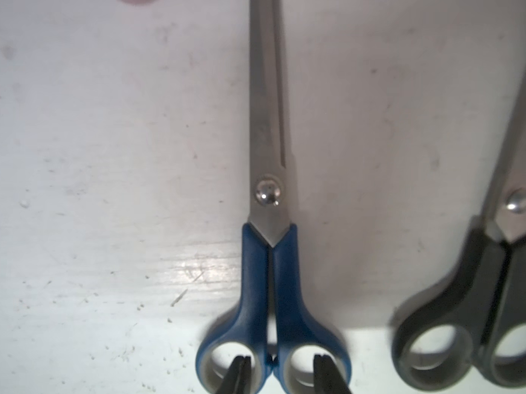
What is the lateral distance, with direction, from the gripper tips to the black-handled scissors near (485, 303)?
Right by 0.075 m.
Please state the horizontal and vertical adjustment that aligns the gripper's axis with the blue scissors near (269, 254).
Left by 0.003 m / up by 0.037 m.
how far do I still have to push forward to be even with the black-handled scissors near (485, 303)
0.008 m.
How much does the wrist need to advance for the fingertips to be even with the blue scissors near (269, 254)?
0.017 m.
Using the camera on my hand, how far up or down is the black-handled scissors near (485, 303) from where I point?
Up by 0.023 m.
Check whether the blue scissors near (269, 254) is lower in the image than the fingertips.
No.
